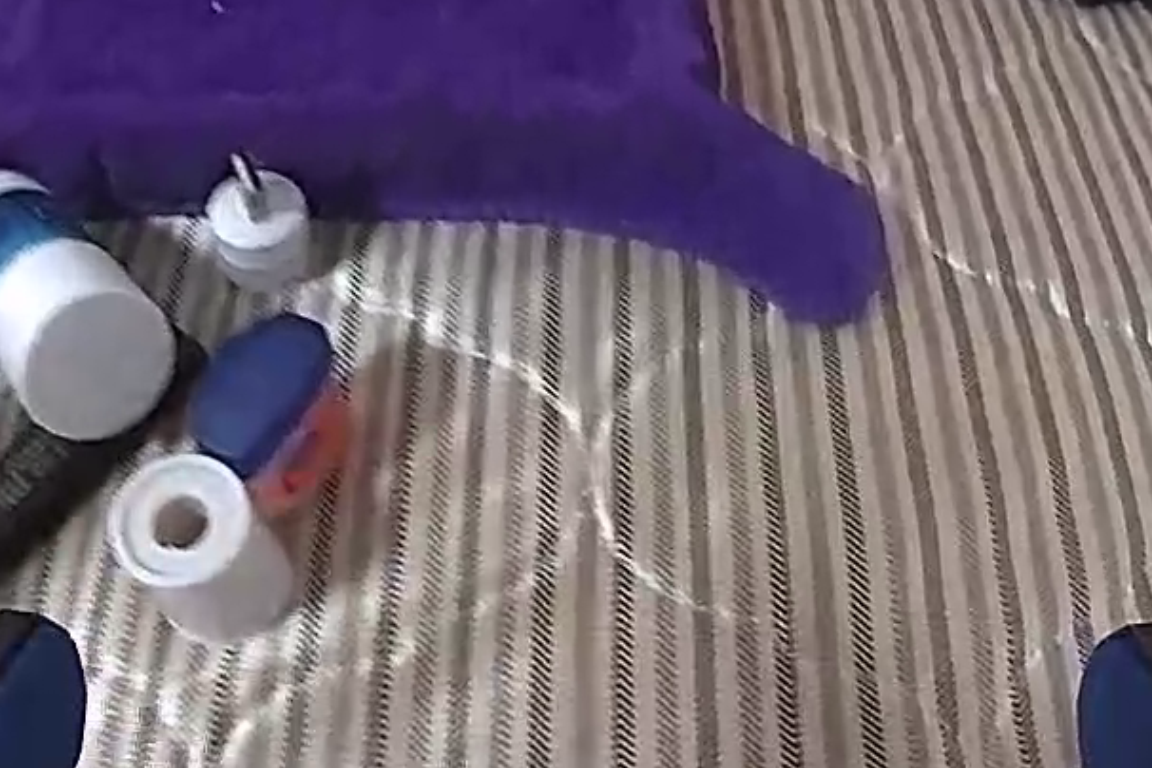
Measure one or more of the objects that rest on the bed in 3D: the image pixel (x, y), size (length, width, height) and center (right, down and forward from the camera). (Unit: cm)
- small white round object: [187, 529]; [3.1, 2.7, 2.9]; [-7.4, 3.5, 22.5] cm
- small white round object: [259, 223]; [2.4, 1.7, 2.9]; [-7.4, -3.4, 27.0] cm

